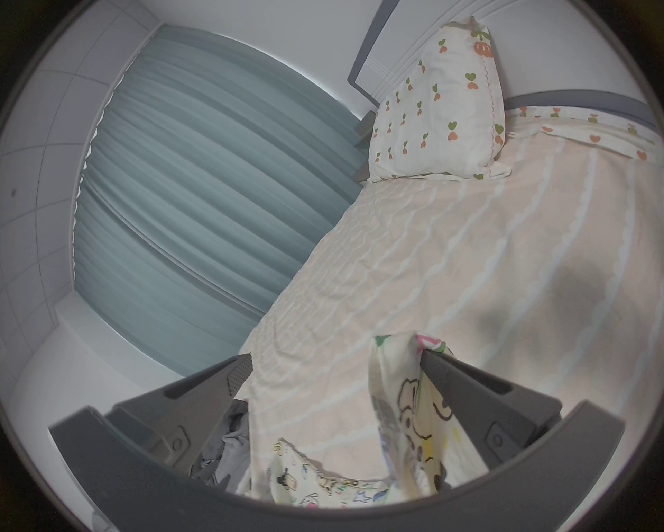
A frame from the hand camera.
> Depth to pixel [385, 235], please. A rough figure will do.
It's 47 cm away.
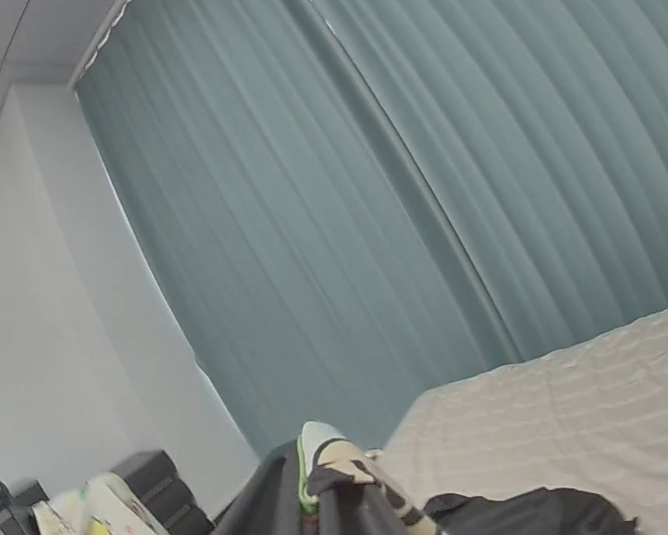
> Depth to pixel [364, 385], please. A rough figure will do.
It's 187 cm away.
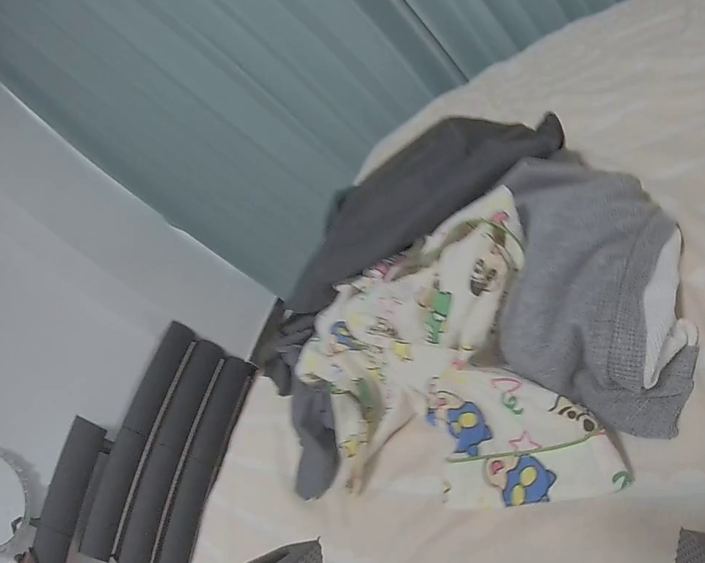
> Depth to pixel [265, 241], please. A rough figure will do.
It's 224 cm away.
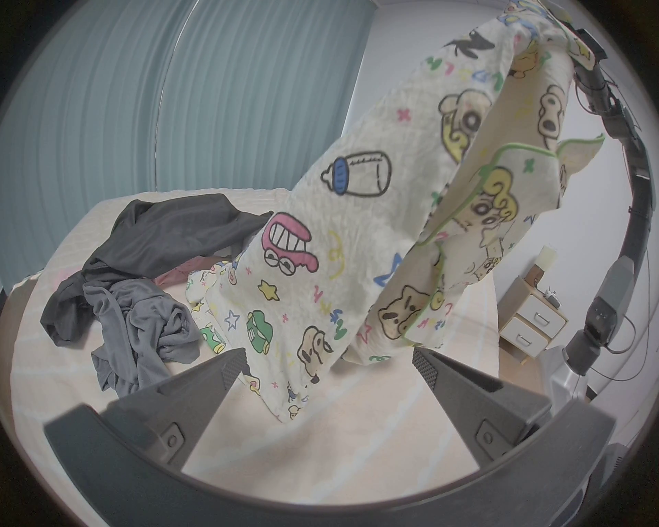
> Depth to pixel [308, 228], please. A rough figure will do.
It's 11 cm away.
